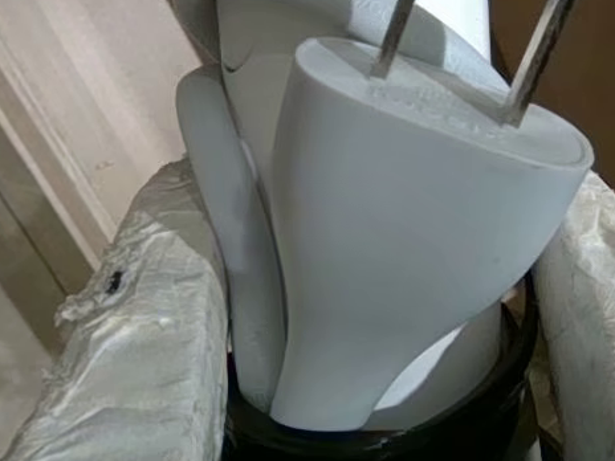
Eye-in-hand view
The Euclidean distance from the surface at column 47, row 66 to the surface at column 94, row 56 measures 4.2cm.
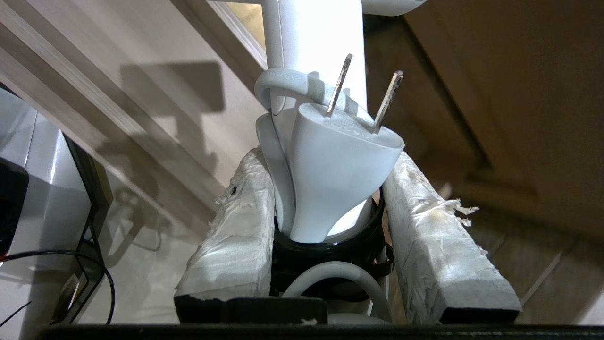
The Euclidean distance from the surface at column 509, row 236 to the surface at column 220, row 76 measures 60.2cm.
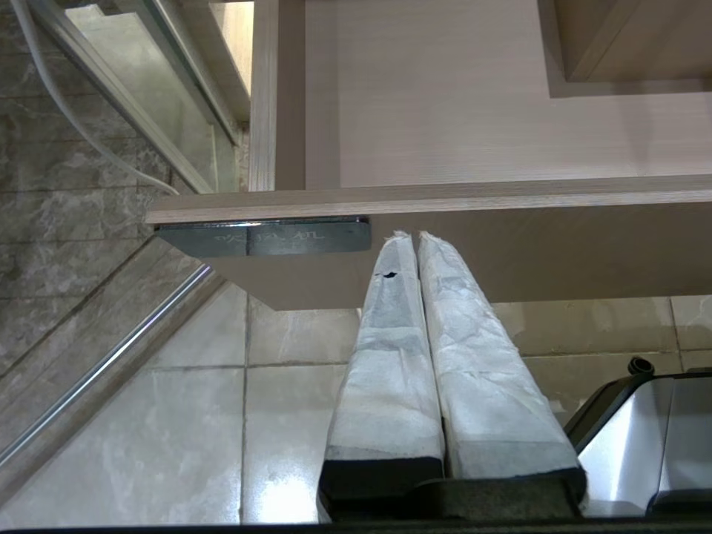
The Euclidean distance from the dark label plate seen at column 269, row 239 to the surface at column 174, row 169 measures 29.2cm.
